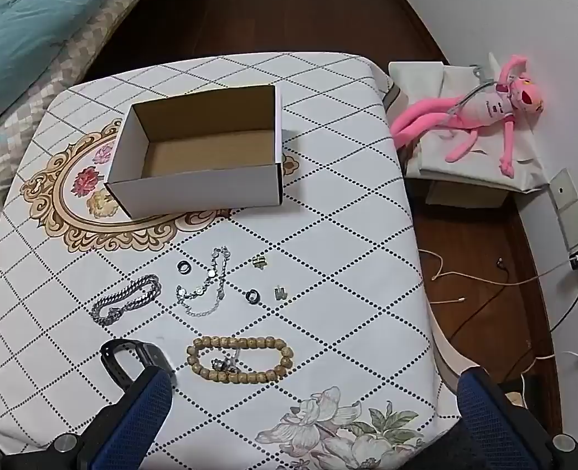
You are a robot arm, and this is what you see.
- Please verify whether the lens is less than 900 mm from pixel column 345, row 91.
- yes
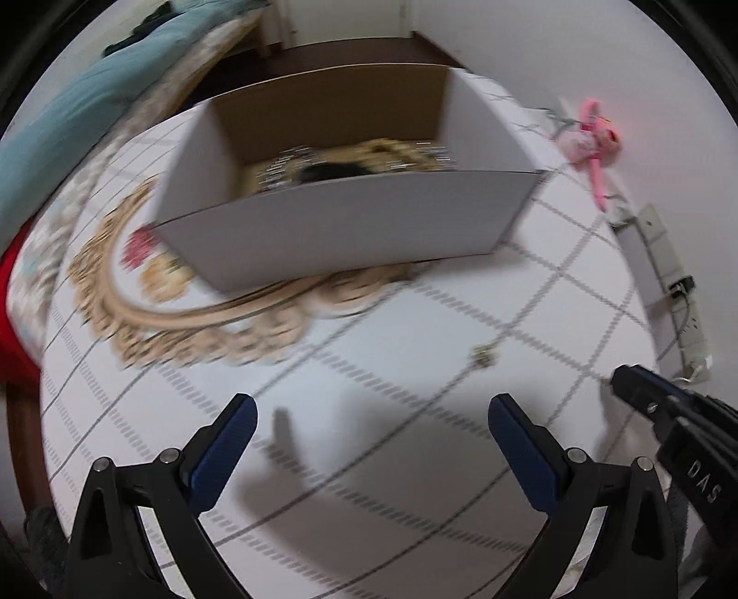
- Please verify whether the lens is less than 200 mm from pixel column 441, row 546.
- yes
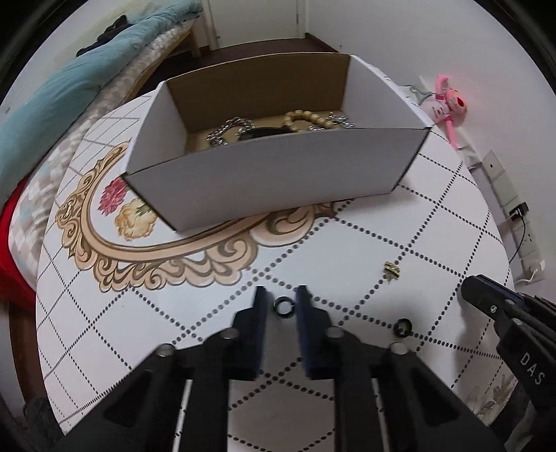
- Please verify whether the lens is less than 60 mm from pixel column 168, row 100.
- no
